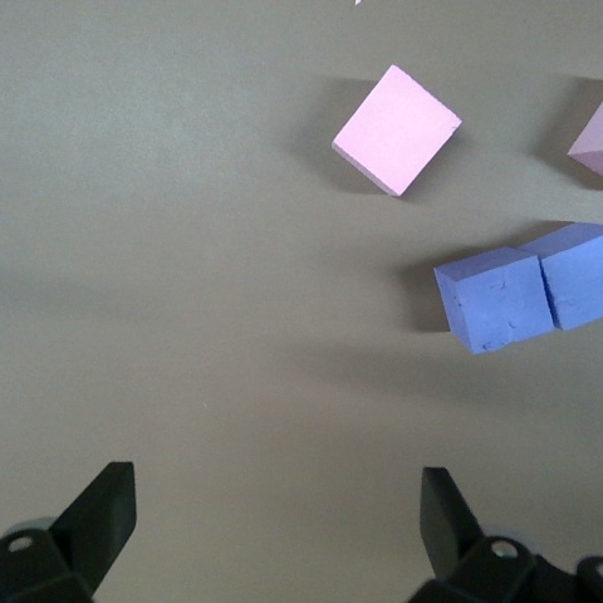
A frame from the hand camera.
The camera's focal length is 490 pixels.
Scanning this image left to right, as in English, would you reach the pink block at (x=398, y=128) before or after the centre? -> after
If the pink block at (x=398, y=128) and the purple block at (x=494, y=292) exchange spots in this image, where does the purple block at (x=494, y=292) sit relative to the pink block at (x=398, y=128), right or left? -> left
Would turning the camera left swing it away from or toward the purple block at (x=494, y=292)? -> away from
